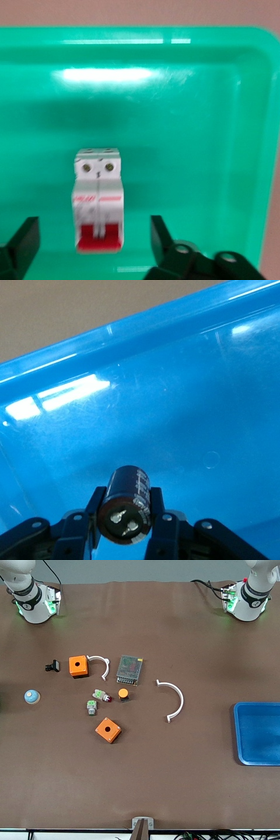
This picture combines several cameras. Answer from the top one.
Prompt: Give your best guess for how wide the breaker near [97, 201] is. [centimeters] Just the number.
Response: 3.7

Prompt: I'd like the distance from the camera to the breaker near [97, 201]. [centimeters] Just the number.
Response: 16.2

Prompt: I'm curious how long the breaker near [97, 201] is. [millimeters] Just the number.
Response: 86

